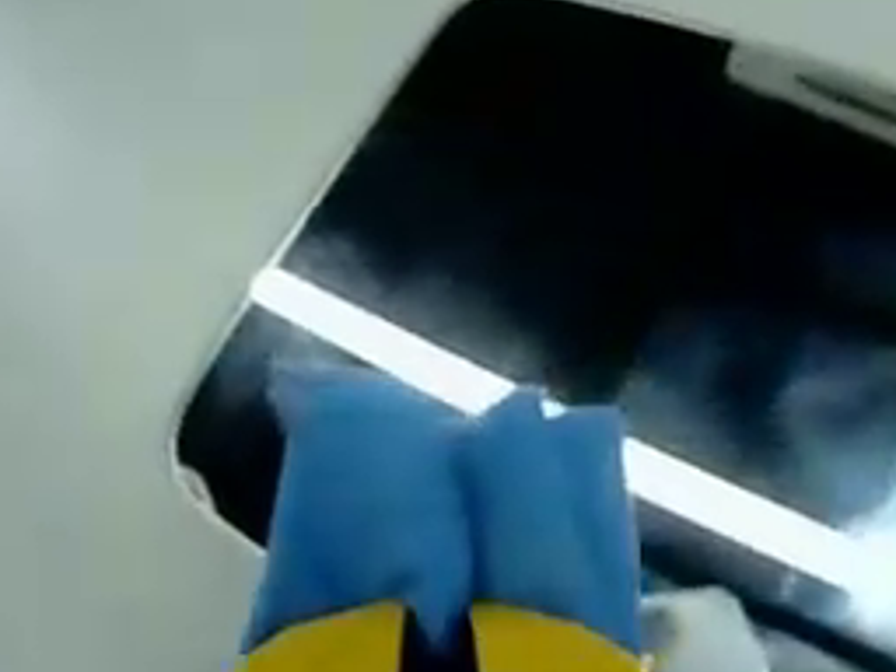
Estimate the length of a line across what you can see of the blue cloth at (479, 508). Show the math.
True span ~ 5.8 cm
Edge pixels: (279, 507), (629, 510)
Apparent span = sqrt((629 - 279)**2 + (510 - 507)**2) = 350 px
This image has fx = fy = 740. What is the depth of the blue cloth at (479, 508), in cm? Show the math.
Distance from the camera = focal length * true span / apparent span = 740 * 5.8 / 350 = 12.3 cm
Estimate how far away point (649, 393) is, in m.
0.13
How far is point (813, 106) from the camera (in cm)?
15.0
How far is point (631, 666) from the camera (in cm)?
8.5
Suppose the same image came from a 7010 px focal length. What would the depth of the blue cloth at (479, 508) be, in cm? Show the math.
Distance from the camera = focal length * true span / apparent span = 7010 * 5.8 / 350 = 116.2 cm
